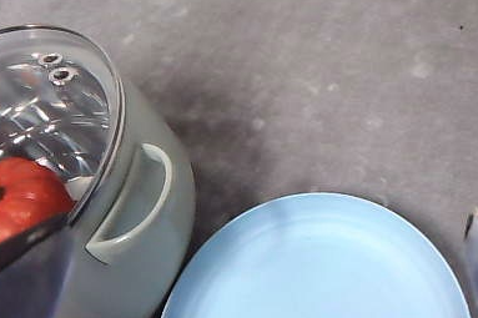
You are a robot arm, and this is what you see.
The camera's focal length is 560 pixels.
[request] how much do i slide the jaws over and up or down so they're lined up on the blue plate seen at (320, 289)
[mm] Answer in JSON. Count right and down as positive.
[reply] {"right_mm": 34, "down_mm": 175}
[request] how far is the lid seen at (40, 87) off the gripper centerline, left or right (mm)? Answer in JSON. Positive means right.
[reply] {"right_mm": -178}
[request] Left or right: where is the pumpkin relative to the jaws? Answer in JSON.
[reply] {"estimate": "left"}
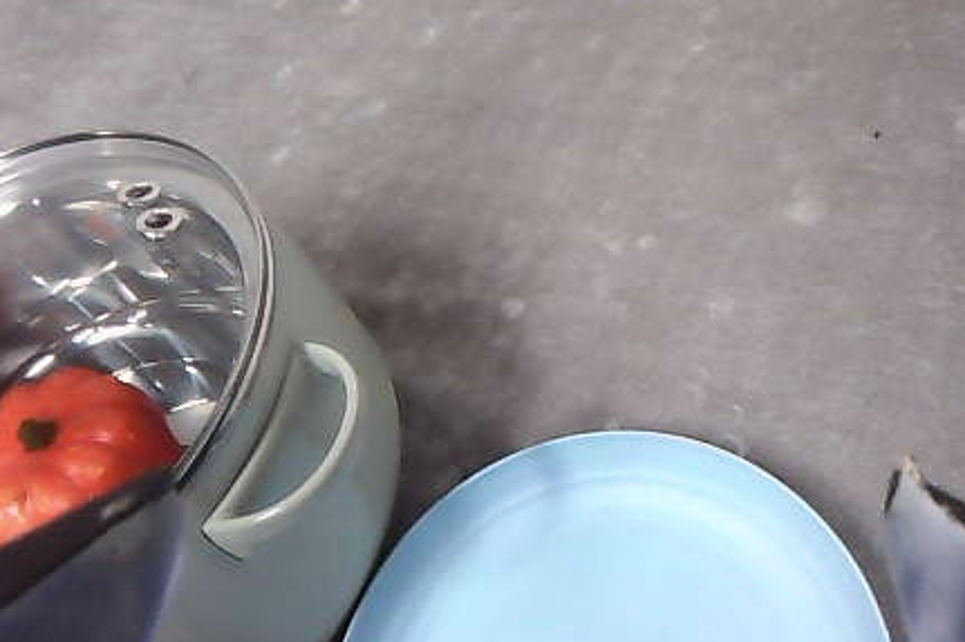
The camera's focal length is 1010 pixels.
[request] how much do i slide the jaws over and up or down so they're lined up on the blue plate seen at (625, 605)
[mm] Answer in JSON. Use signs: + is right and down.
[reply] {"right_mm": 34, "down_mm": 175}
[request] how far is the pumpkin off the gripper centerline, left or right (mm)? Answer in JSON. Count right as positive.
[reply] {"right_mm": -171}
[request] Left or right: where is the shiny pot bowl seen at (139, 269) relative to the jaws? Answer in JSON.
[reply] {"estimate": "left"}
